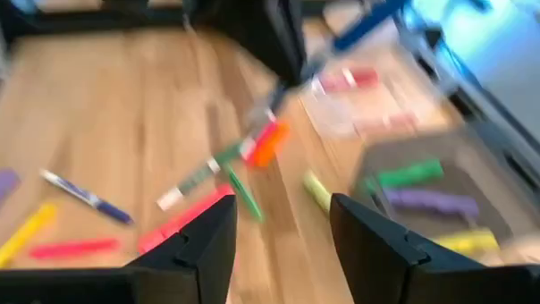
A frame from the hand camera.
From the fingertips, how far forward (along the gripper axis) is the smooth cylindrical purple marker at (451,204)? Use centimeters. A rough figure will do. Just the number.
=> 21
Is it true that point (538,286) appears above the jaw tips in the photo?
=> no
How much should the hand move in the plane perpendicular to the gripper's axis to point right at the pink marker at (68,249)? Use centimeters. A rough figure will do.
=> 22 to the left, 15 down
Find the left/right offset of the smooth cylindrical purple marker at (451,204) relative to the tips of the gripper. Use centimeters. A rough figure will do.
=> 22 to the right
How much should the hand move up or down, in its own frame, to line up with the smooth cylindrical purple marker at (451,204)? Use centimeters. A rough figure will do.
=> 12 down
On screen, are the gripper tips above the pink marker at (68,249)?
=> yes
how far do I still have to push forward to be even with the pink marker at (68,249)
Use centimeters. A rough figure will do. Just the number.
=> 16
